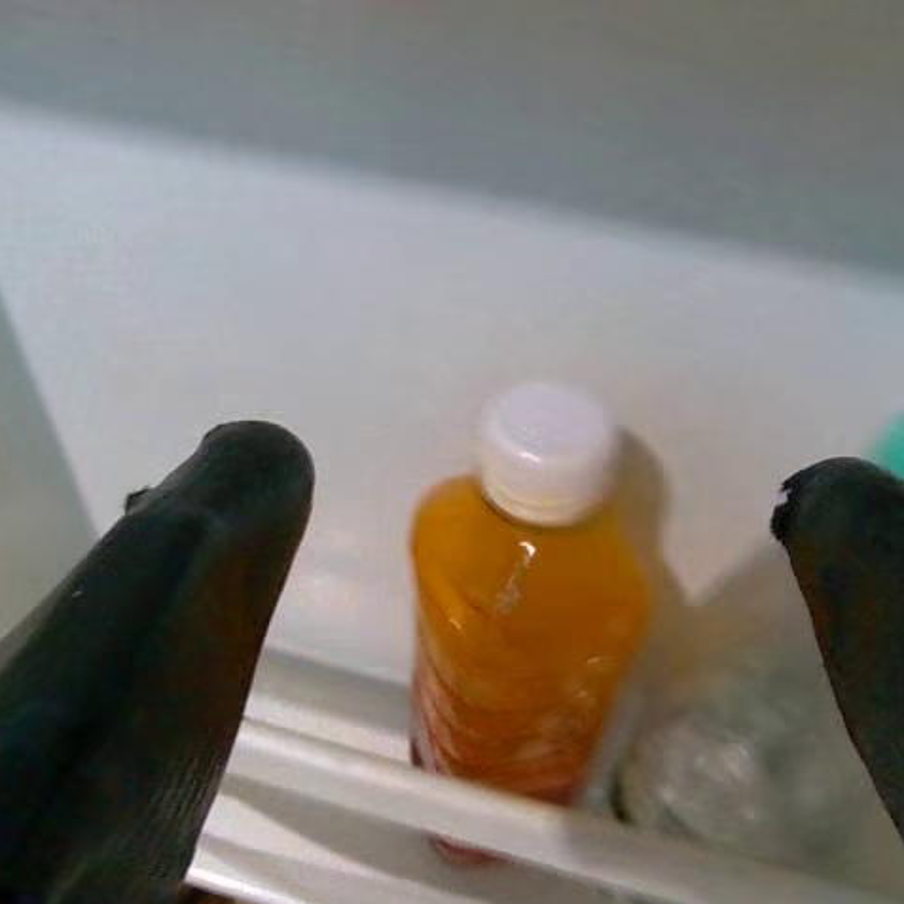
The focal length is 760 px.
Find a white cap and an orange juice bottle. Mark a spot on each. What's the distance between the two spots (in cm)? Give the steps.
White cap: at (550, 440), depth ≈ 16.0 cm
Orange juice bottle: at (533, 596), depth ≈ 17.0 cm
Difference in the image plane ≈ 3.5 cm
Depth difference = 17.0 − 16.0 = 1.0 cm
Distance = √(difference in the image plane² + depth difference²) = √(3.5² + 1.0²) = 3.6 cm
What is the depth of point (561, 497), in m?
0.160
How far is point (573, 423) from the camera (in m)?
0.164
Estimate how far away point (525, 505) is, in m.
0.161
